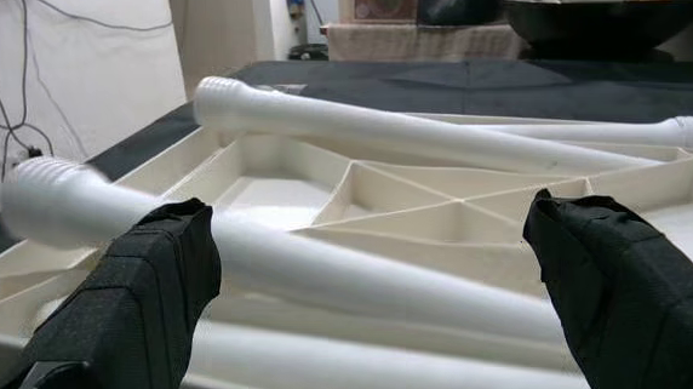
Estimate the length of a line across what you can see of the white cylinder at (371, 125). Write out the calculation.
Real size ≈ 34.8 cm
Opposite edges: (195, 100), (649, 165)
Apparent size = sqrt((649 - 195)^2 + (165 - 100)^2) = 459 px
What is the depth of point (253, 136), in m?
0.417
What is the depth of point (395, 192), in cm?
33.8
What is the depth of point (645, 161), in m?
0.343
